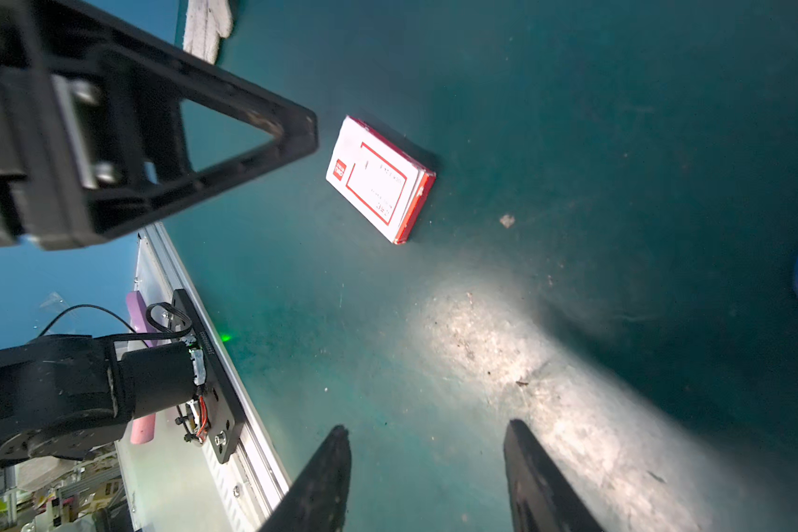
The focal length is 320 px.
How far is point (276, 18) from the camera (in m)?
0.253
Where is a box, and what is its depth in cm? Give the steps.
Position in the image: (373, 173)
Opposite edges: (356, 207), (397, 148)
Size in pixels = √((397 − 356)² + (207 − 148)²) = 72 px
Actual size ≈ 4.0 cm
Distance = focal length × actual size / size in pixels = 320 × 4.0 / 72 = 17.8 cm
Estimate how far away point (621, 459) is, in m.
0.117
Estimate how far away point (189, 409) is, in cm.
36.2
